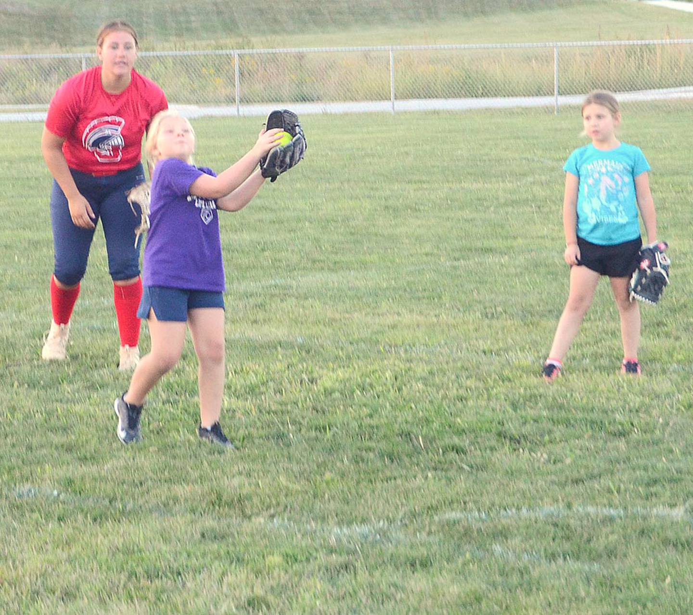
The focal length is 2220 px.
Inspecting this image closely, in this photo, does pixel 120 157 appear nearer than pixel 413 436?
No

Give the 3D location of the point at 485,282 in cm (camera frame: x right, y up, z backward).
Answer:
(102, 18, -1628)

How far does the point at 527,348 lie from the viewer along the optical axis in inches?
493

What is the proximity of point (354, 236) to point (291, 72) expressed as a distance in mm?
36419

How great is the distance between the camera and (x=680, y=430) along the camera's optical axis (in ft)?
31.3

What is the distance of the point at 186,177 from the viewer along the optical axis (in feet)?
28.9

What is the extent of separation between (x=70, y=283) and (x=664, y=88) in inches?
1756

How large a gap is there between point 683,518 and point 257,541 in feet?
4.86

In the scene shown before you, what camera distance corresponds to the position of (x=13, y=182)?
2787cm

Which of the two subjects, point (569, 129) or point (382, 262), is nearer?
point (382, 262)

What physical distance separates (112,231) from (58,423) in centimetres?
211

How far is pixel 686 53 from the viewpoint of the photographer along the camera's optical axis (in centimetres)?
5681

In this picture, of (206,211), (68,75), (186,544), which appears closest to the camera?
(186,544)

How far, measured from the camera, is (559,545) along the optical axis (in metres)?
7.23

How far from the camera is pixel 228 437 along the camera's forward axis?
31.8 feet

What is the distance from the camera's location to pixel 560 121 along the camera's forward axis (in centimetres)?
4144

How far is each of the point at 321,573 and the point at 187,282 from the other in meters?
2.43

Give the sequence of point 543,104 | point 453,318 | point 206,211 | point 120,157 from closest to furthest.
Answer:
point 206,211
point 120,157
point 453,318
point 543,104

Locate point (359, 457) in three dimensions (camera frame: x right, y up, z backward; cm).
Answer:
(5, -62, -912)

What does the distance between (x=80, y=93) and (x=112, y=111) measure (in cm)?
19

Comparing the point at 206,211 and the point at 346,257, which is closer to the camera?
the point at 206,211

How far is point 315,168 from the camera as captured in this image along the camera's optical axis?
29.8m

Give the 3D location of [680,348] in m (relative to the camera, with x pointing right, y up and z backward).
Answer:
(1.87, -0.23, -12.39)
